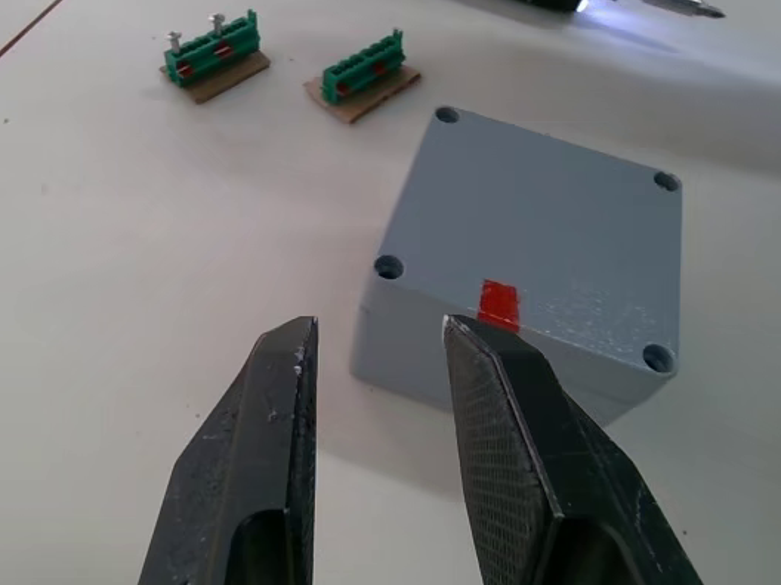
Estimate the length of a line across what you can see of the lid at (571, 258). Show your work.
Real size ≈ 7.5 cm
Endpoints: (402, 193), (679, 300)
Size in the image = √((679 − 402)² + (300 − 193)²) = 297 px
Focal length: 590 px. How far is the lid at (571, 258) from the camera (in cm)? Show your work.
Depth = focal length × real size ÷ size in the image = 590 × 7.5 ÷ 297 = 14.9 cm
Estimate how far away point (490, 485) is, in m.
0.075
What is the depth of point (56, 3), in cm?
28.9
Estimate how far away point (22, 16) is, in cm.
27.8
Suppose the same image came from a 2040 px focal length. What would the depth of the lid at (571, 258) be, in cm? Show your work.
Depth = focal length × real size ÷ size in the image = 2040 × 7.5 ÷ 297 = 51.5 cm
